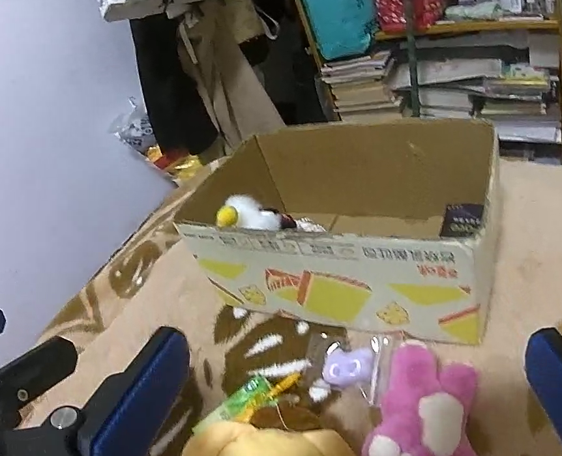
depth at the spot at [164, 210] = 0.66 m
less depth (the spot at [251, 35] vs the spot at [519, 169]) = the spot at [519, 169]
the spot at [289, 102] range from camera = 1.29 m
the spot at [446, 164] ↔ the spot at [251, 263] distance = 0.19 m
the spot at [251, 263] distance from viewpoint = 0.31 m
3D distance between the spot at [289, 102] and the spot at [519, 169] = 0.99 m
